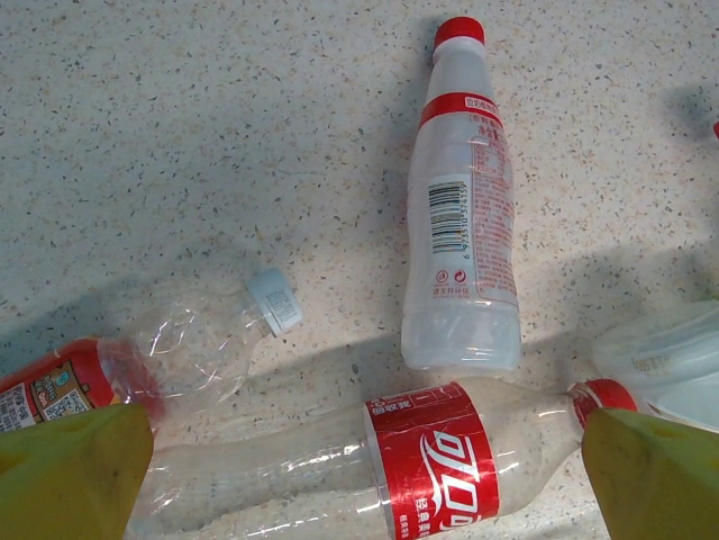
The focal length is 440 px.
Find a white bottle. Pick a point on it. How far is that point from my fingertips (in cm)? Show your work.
Where the fingertips would meet: pixel (365, 430), depth ≈ 9.3 cm
White bottle: pixel (461, 321), depth ≈ 18.8 cm
Ahead = object depth - fingertip depth = 18.8 - 9.3 = 9.5 cm
Right of the fingertips ≈ 4.2 cm
Down from the fingertips ≈ -1.2 cm
Total distance = sqrt(ahead^2 + right^2 + down^2) = sqrt(9.5^2 + 4.2^2 + (-1.2)^2) = 10.5 cm
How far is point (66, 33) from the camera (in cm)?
26.3
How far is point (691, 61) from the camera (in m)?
0.298
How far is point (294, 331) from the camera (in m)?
0.242
